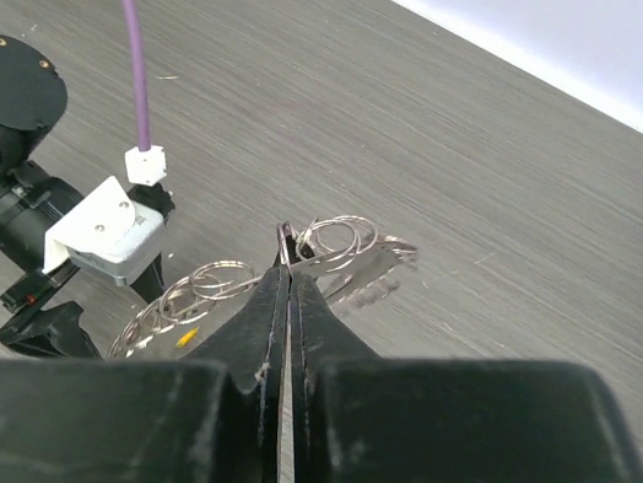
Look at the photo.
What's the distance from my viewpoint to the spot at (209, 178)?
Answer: 0.525 m
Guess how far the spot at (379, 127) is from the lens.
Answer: 0.602 m
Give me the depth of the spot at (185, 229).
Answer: 0.495 m
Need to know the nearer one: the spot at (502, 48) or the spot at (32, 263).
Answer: the spot at (32, 263)
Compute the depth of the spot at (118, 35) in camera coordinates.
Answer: 0.592 m
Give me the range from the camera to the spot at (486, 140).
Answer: 0.624 m
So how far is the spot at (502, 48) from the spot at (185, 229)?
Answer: 0.528 m
